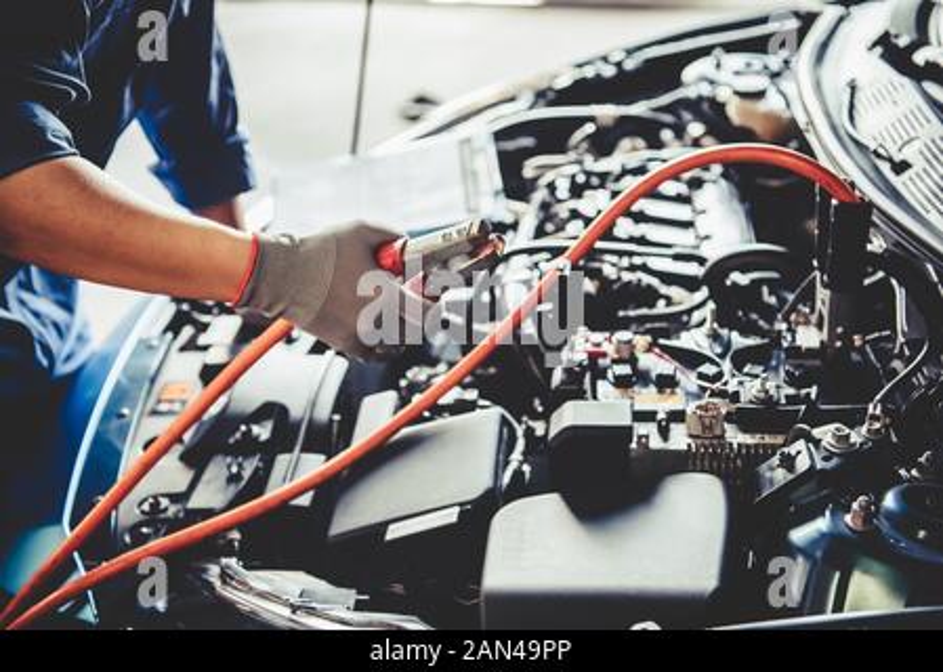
Guess how far the black plastic engine cover at [608, 559] is from the lens. Give it in m. Return JSON.
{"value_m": 1.32}
Guess how far the gray work glove is from the lens. Give it in m. Return JSON.
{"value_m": 1.42}
Guess how far the point at [99, 66] is from the lens. Give it in m. Return JSON.
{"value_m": 1.60}
Guess how far the point at [156, 458] is from the lens. Give it in m. Return JSON.
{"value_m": 1.48}
